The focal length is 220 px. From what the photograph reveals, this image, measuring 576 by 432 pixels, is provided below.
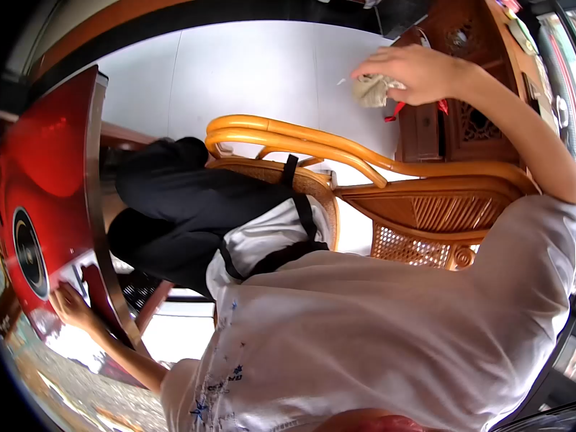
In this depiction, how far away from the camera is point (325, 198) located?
67.4 centimetres

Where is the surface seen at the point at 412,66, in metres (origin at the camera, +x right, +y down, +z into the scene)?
(0.148, -0.184, 0.193)

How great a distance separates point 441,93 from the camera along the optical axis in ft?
0.63

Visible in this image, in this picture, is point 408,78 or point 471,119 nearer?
point 408,78

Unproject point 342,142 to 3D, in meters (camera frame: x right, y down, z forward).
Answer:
(0.106, -0.147, 0.415)

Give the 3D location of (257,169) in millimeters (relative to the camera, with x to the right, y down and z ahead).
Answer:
(-88, -131, 624)

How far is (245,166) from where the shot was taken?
617mm

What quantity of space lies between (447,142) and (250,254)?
30.11 inches

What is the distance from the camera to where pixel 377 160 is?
0.42 meters

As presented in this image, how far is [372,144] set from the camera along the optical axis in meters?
1.07

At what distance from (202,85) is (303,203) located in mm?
875

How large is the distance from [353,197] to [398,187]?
6.95 inches

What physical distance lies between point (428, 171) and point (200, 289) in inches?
24.65

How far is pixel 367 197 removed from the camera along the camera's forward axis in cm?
55.2

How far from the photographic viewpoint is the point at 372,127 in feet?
3.46

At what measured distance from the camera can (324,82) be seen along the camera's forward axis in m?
1.01

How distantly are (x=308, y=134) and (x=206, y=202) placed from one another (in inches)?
10.00

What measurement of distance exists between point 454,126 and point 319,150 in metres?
0.59

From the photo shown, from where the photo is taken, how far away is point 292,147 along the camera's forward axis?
0.41 meters
